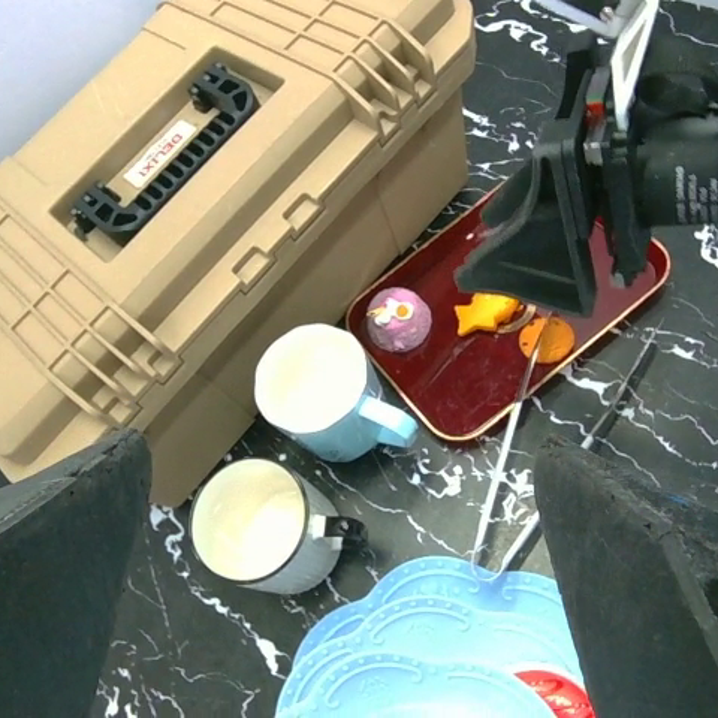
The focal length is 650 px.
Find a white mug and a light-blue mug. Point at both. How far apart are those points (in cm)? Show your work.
White mug: pixel (271, 534), depth ≈ 43.4 cm
Light-blue mug: pixel (320, 403), depth ≈ 44.6 cm
Gap across the image ≈ 9.3 cm
Depth gap = 44.6 - 43.4 = 1.2 cm
Distance = √(gap across the image² + depth gap²) = √(9.3² + 1.2²) = 9.4 cm
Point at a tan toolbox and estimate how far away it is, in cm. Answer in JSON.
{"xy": [244, 165], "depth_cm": 40.7}
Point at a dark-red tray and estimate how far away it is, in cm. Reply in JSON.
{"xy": [456, 377], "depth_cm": 53.9}
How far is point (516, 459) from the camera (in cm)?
50.3
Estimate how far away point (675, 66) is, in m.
0.275
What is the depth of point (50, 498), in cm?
10.1
